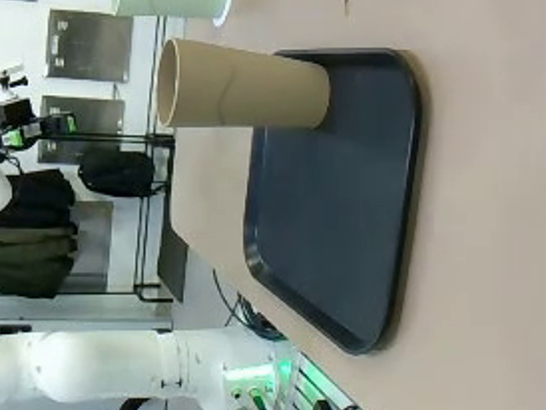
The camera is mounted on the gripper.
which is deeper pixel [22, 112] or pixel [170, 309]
Pixel [170, 309] is the more distant one.
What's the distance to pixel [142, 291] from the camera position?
I'd estimate 4.666 meters.
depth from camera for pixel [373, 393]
Close to 0.606 meters.
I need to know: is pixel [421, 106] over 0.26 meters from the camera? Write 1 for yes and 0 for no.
1
